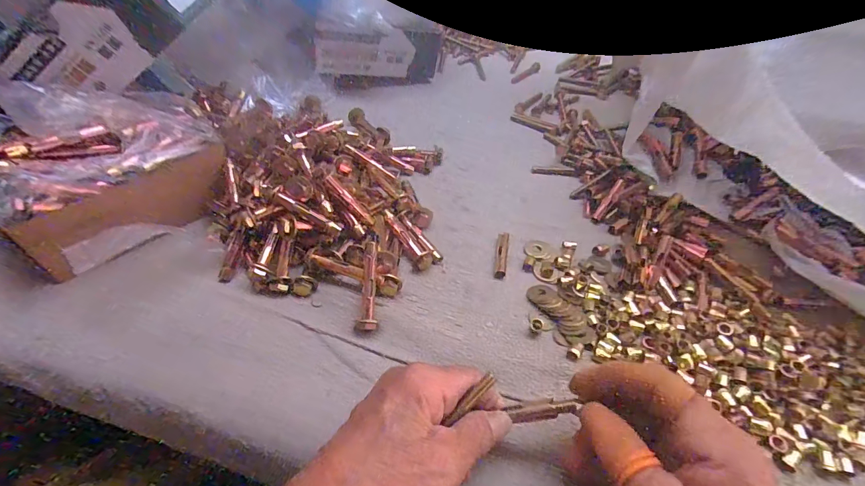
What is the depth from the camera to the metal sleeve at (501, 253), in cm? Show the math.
Opposite edges: (503, 232), (499, 279)
True span across the line of sight: about 4.2 cm
Apparent span = sqrt((503 - 499)^2 + (279 - 232)^2) = 47 px
Focal length: about 390 px
Distance = focal length * true span / apparent span = 390 * 4.2 / 47 = 34.9 cm
